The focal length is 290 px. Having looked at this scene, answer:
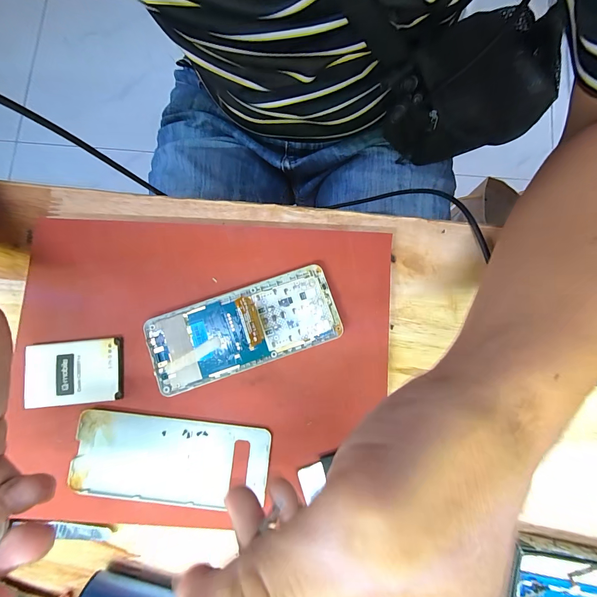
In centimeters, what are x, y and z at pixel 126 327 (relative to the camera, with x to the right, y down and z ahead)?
(-11.4, 1.9, 19.4)

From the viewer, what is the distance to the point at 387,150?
1.143 ft

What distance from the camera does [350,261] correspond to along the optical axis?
20.0cm

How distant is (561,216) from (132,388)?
0.265 m

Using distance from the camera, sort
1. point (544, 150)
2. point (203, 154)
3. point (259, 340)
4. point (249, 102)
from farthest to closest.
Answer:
1. point (544, 150)
2. point (203, 154)
3. point (249, 102)
4. point (259, 340)

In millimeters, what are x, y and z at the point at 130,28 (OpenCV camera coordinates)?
(-627, -1009, 1095)

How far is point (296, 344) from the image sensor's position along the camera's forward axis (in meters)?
0.188

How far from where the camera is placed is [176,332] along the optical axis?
0.620 ft

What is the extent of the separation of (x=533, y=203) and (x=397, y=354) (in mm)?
122

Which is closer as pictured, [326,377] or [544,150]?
[326,377]

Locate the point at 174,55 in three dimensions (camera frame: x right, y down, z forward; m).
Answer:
(-0.460, -0.904, 1.090)

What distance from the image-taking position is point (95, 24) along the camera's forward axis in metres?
1.075

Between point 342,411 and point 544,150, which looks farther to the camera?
point 544,150

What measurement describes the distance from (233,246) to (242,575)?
0.558 feet

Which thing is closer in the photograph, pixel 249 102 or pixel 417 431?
pixel 417 431

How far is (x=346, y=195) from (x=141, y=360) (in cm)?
29.6

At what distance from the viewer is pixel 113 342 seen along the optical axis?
0.191 m

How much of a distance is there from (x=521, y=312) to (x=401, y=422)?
0.233 feet

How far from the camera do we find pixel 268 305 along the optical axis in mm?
192

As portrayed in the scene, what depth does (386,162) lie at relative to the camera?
13.66 inches

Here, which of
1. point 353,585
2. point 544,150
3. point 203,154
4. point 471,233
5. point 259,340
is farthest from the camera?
point 544,150

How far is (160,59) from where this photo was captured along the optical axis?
108.2 centimetres

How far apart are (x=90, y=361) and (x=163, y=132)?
324 millimetres
